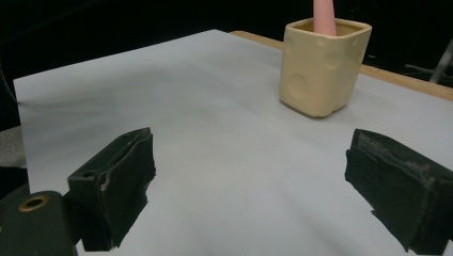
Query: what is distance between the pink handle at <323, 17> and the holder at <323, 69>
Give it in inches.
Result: 2.7
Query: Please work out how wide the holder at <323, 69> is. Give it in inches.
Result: 3.9
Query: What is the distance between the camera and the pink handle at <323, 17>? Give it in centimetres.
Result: 28.1
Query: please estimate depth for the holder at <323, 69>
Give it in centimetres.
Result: 26.6
